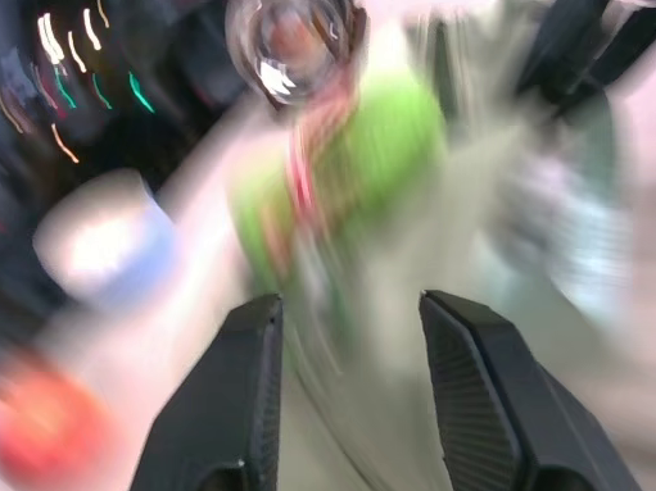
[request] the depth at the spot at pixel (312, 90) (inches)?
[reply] 25.6
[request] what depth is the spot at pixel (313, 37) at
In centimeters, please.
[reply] 62.4
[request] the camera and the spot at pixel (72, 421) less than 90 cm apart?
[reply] yes
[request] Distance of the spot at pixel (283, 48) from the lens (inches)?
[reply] 25.3
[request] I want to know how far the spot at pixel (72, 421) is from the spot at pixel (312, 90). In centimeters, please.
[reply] 46.9
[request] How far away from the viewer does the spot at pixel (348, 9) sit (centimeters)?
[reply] 61.1
